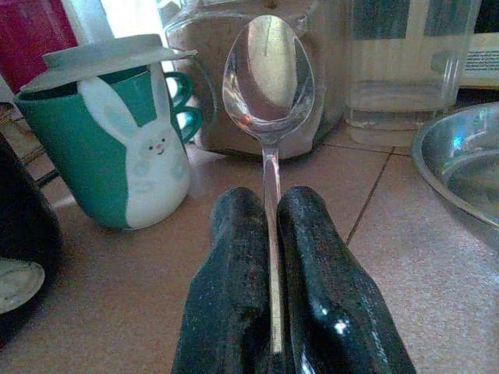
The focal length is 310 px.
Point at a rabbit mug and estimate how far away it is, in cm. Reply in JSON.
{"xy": [107, 130], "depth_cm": 16.0}
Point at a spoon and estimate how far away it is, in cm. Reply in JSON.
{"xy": [267, 89], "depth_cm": 13.1}
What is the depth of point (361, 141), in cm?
25.0
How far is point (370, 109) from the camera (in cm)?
23.9
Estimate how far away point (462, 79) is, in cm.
25.1
